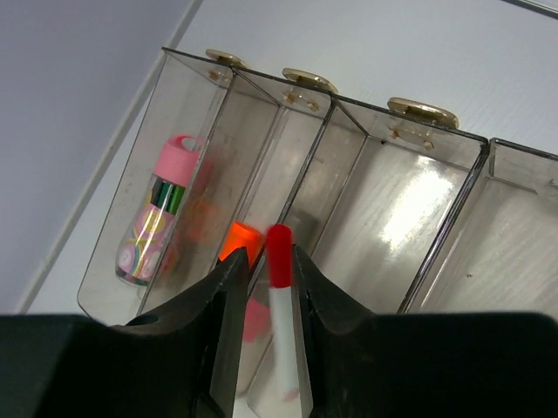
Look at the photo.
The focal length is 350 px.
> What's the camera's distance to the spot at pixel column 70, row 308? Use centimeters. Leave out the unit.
40.7
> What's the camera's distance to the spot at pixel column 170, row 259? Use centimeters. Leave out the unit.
27.2
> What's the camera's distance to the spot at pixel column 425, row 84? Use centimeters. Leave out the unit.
22.6
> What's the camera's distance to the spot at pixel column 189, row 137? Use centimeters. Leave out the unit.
29.8
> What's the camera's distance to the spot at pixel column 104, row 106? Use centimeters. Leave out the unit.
39.0
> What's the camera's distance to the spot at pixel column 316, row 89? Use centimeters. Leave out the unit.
18.9
